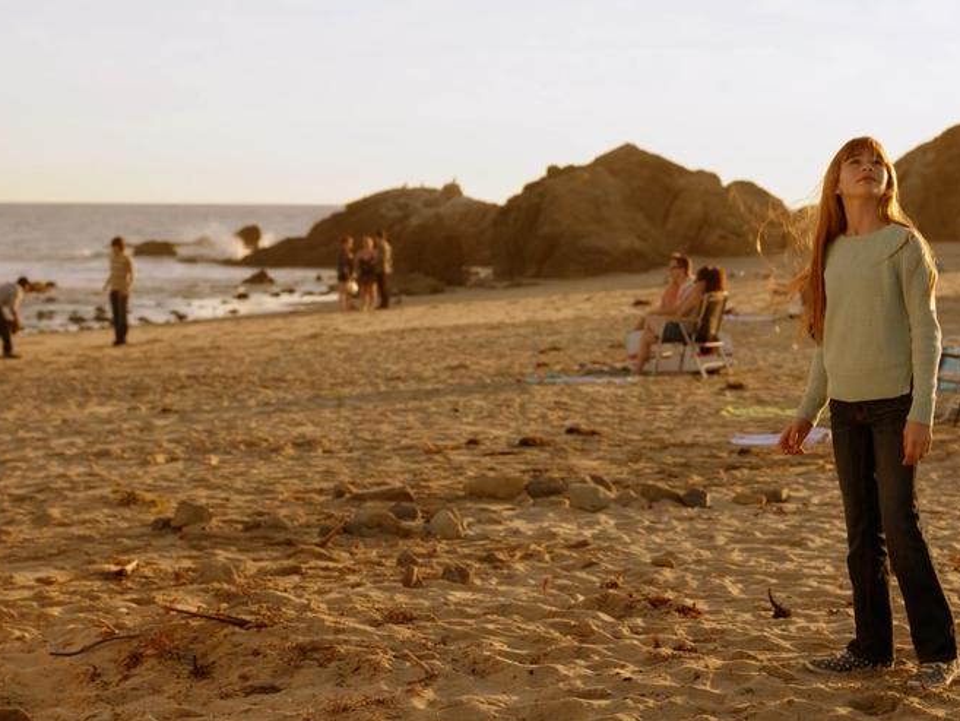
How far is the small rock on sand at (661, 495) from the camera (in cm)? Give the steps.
Edge pixels: (635, 491), (680, 495)
Physical span ≈ 24.5 cm
Span in the image = √((680 - 635)² + (495 - 491)²) = 45 px
Focal length ≈ 1490 px
Depth = focal length · physical span / span in the image = 1490 · 24.5 / 45 = 811.2 cm
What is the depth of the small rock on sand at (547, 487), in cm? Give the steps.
Edge pixels: (524, 488), (566, 484)
Physical span ≈ 23.4 cm
Span in the image = √((566 - 524)² + (488 - 484)²) = 42 px
Depth = focal length · physical span / span in the image = 1490 · 23.4 / 42 = 830.1 cm
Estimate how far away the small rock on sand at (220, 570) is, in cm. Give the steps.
Edge pixels: (195, 571), (241, 572)
Physical span ≈ 19.2 cm
Span in the image = √((241 - 195)² + (572 - 571)²) = 46 px
Depth = focal length · physical span / span in the image = 1490 · 19.2 / 46 = 621.9 cm
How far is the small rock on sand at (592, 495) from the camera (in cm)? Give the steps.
Edge pixels: (565, 495), (613, 500)
Physical span ≈ 25.7 cm
Span in the image = √((613 - 565)² + (500 - 495)²) = 48 px
Depth = focal length · physical span / span in the image = 1490 · 25.7 / 48 = 797.8 cm
